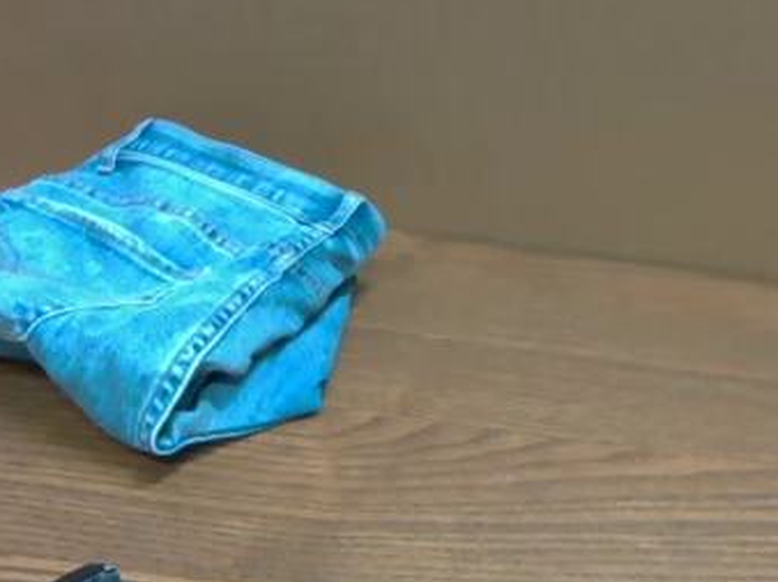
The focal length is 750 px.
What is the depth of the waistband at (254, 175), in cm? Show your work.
Real size ≈ 14.9 cm
Edges: (118, 142), (342, 197)
Apparent size = √((342 − 118)² + (197 − 142)²) = 231 px
Distance = focal length × real size ÷ apparent size = 750 × 14.9 ÷ 231 = 48.4 cm
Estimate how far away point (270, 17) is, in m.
0.525
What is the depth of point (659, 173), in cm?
58.3
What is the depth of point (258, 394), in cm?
37.2
